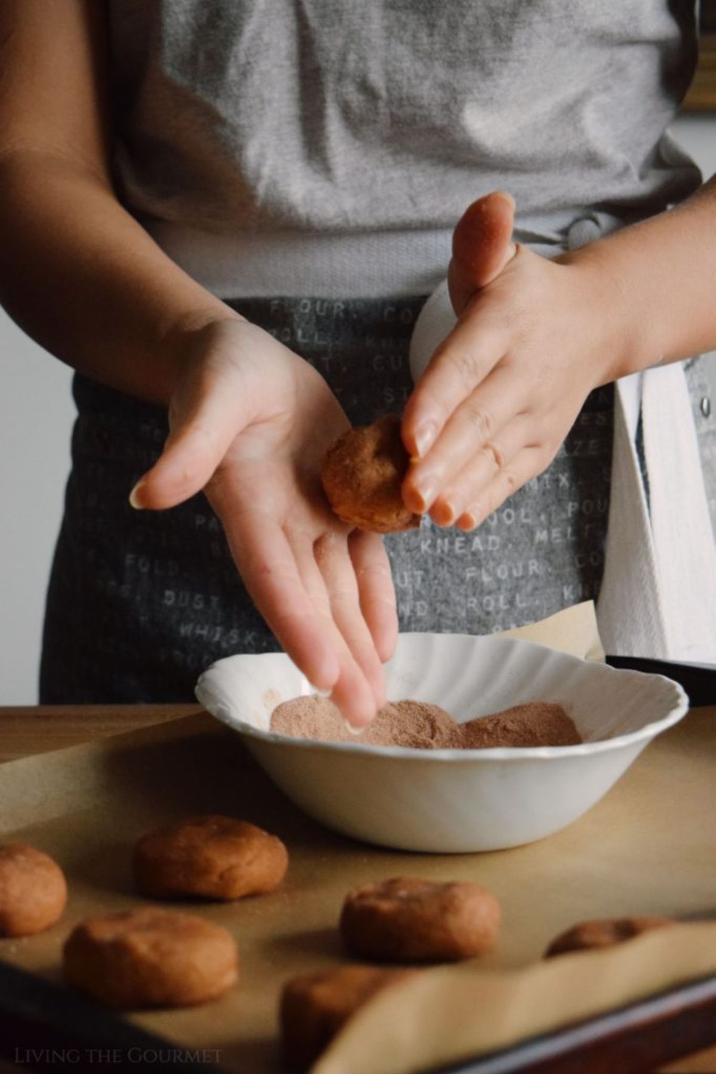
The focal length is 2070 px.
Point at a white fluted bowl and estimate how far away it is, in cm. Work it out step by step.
Pixel: (454, 775)
Edges: (209, 711), (682, 715)
Size in the image = sqrt((682 - 209)^2 + (715 - 711)^2) = 473 px
Physical size ≈ 18.0 cm
Depth = focal length * physical size / size in the image = 2070 * 18.0 / 473 = 78.8 cm
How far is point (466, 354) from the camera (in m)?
0.817
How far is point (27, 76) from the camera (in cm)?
104.1
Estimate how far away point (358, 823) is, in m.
0.787
